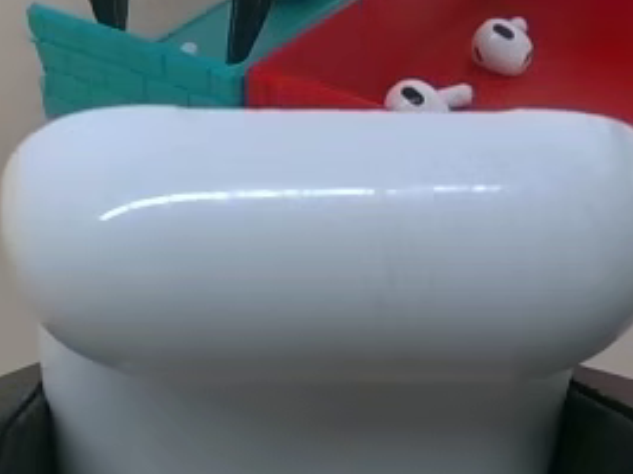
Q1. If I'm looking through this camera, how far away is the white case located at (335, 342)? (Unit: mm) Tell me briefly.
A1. The white case located at (335, 342) sits about 70 mm away.

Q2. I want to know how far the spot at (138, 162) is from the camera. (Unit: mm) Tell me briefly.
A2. 69 mm.

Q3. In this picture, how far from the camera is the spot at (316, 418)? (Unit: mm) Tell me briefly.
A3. Roughly 84 mm.

